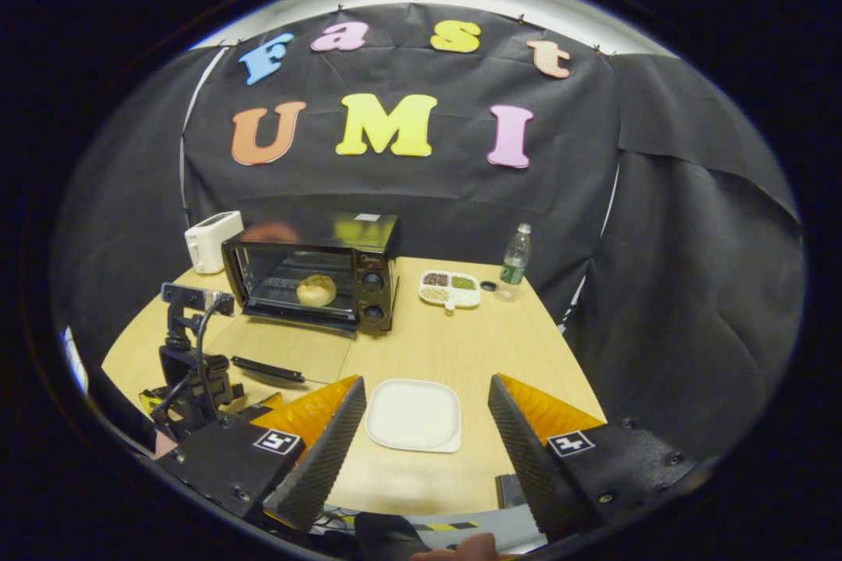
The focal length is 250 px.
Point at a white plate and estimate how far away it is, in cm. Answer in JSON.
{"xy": [413, 416], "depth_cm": 33.0}
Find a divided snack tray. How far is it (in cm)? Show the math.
Position in the image: (437, 291)
Endpoints: (419, 286), (480, 295)
Apparent size = √((480 - 419)² + (295 - 286)²) = 62 px
Actual size ≈ 15.8 cm
Distance from the camera = focal length · actual size / apparent size = 250 · 15.8 / 62 = 63.7 cm
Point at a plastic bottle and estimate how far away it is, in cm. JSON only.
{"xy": [518, 248], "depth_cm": 58.3}
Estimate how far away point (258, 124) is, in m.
0.624
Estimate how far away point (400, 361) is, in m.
0.438
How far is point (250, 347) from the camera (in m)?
0.406
